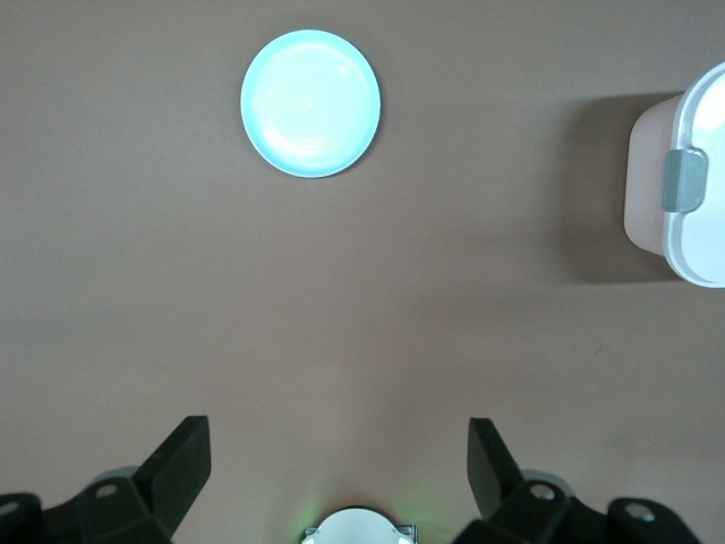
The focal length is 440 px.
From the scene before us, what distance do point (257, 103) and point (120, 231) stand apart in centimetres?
27.5

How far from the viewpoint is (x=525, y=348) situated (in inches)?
26.03

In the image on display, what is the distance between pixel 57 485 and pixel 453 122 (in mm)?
859

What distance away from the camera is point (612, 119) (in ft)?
1.94

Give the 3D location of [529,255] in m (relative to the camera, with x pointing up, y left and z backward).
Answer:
(0.031, -0.236, -0.632)

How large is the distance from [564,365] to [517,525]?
641 millimetres

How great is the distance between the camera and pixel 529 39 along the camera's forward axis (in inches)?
22.50

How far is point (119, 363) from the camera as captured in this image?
68.2 centimetres

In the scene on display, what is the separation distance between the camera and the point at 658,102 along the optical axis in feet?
1.92

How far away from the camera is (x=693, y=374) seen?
66.4 centimetres

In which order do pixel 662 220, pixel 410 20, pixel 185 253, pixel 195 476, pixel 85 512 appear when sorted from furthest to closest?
pixel 185 253, pixel 410 20, pixel 662 220, pixel 195 476, pixel 85 512

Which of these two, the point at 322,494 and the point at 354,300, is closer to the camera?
the point at 354,300

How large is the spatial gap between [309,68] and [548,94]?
32.2 centimetres

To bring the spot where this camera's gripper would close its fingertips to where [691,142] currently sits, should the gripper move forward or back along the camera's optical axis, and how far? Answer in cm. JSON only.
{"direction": "forward", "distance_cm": 28.5}

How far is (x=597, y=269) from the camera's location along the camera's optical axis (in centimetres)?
63.4

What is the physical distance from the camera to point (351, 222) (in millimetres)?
628

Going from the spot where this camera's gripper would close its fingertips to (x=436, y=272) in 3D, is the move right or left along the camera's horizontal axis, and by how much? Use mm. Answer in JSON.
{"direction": "right", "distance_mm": 113}

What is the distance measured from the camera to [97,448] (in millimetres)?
714

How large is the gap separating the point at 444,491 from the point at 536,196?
487 mm

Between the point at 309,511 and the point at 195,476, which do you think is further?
the point at 309,511

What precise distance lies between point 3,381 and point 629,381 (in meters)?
0.98

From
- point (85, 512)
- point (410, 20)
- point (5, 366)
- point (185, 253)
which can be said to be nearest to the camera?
point (85, 512)

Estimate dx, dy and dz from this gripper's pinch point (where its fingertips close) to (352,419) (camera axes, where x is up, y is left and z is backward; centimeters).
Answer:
(-16.3, 1.1, -52.8)

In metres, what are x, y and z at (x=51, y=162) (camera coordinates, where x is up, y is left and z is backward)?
(0.163, 0.448, -0.619)

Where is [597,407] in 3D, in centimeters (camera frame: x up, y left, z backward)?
(-20.3, -36.0, -67.9)

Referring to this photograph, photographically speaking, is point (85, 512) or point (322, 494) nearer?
point (85, 512)

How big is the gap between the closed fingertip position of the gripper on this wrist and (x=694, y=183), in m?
0.49
